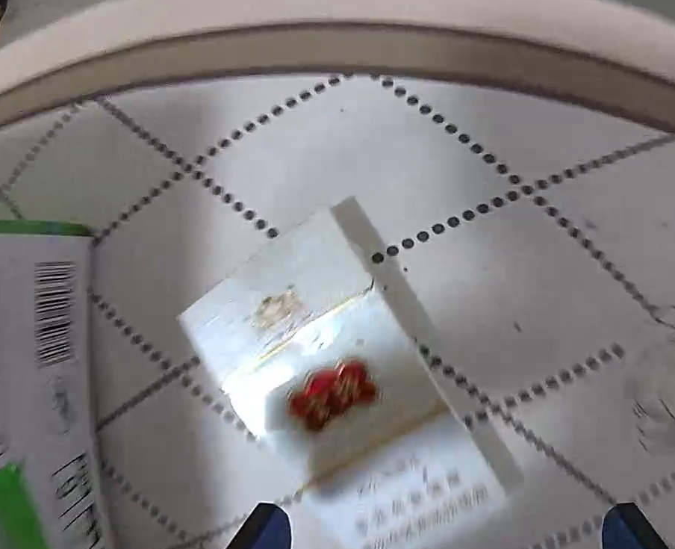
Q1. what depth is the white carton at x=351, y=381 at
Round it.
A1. 12 cm

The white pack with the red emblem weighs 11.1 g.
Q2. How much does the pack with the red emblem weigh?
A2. 11.1 g

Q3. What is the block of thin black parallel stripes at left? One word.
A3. Barcode

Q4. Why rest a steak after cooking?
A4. Resting helps the meat keep its juices when it is cut.

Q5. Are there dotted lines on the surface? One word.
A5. Yes

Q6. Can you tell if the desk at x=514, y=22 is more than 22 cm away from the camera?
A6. no

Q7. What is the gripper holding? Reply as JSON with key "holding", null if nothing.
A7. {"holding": null}

